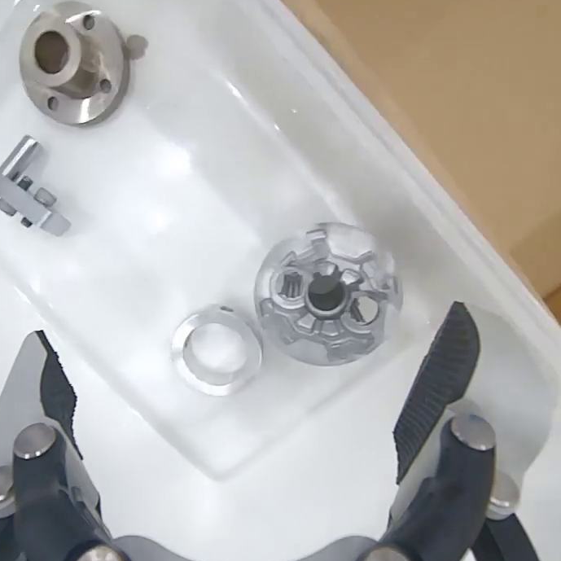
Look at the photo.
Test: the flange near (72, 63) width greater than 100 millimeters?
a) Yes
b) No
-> b
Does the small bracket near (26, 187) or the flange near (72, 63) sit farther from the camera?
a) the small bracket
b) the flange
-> a
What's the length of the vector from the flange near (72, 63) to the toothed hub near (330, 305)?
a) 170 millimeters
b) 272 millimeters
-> a
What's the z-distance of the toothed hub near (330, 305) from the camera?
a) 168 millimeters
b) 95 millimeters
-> a
